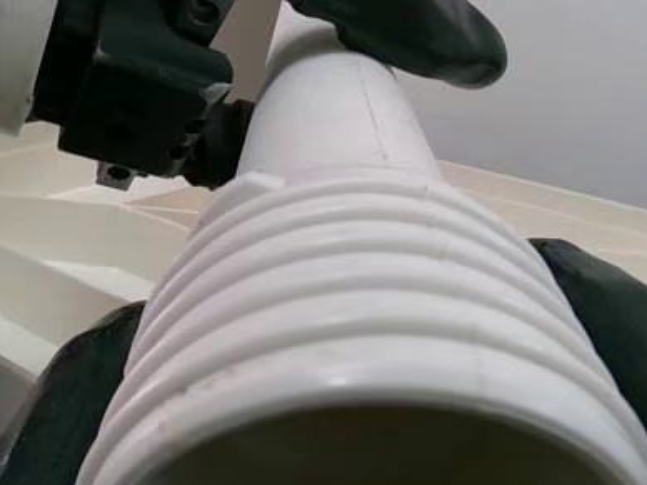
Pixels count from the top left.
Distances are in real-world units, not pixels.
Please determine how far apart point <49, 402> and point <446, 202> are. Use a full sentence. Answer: A string stretched from point <49, 402> to point <446, 202> would measure 4cm.
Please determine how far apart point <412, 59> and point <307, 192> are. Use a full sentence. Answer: A string stretched from point <412, 59> to point <307, 192> would measure 9cm.
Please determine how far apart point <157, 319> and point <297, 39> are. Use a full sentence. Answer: A string stretched from point <157, 319> to point <297, 39> would measure 10cm.
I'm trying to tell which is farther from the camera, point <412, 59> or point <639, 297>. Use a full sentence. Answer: Between point <412, 59> and point <639, 297>, the one lying at greater depth is point <412, 59>.
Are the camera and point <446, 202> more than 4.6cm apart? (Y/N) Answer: Y.
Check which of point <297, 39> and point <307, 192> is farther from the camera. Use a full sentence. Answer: Seen from the camera, of point <297, 39> and point <307, 192> the further one is point <297, 39>.
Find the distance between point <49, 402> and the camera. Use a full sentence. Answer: The z-distance from the camera to point <49, 402> is 6cm.
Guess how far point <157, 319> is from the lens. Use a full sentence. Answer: The distance from the camera to point <157, 319> is 6cm.
